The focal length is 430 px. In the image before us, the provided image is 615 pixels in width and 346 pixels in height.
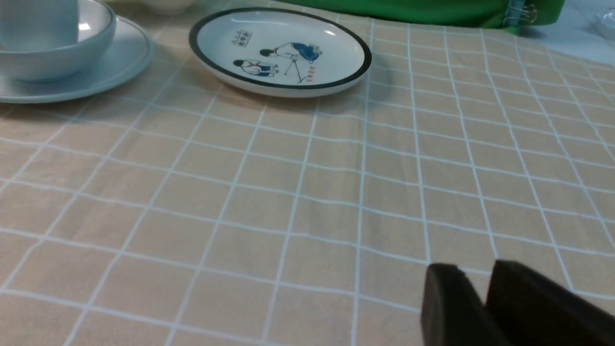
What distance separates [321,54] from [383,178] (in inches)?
8.00

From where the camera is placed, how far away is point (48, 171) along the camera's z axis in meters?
0.313

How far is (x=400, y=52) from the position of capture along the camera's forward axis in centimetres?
54.0

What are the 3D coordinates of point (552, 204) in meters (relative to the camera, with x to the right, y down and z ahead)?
(0.196, 0.020, 0.364)

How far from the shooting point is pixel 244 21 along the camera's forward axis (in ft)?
1.686

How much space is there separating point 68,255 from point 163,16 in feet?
1.154

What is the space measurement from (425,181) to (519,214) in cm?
7.7

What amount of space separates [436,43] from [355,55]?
151 millimetres

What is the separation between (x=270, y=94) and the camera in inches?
15.84

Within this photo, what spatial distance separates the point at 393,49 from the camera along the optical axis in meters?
0.545

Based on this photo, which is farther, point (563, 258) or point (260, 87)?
point (260, 87)

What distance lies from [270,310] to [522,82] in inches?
16.78

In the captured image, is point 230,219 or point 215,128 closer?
point 230,219

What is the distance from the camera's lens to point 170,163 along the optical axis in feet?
1.106

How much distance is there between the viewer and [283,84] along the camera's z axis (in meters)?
0.402

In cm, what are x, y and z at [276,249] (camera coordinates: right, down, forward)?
(-2.7, 4.6, 29.0)

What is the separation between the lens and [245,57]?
0.468 metres

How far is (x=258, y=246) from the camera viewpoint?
0.290 metres

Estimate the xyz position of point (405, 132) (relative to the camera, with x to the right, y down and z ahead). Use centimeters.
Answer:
(8.4, -4.6, 41.4)

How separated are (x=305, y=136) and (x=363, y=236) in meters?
0.119

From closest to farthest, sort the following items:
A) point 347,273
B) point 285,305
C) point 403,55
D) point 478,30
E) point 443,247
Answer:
point 285,305
point 347,273
point 443,247
point 403,55
point 478,30

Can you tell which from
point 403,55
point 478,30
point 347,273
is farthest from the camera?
point 478,30

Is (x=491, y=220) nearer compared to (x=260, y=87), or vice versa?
(x=491, y=220)
